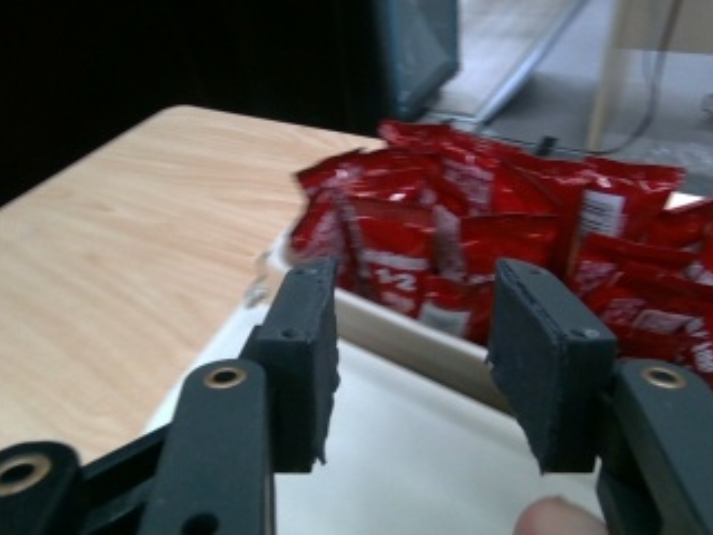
Prompt: How far away from the viewer does pixel (246, 255) sit?
Response: 0.39m

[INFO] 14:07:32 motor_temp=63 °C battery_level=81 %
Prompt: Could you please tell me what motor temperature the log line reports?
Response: The log line reports a motor temperature of 63 °C.

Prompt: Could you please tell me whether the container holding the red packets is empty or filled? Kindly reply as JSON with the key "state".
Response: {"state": "filled"}

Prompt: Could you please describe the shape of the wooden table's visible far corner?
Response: The table's visible far corner is rounded.

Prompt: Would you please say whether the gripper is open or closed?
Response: The gripper is open.

Prompt: depth of the red sachets near (573, 239)
Response: 0.14m

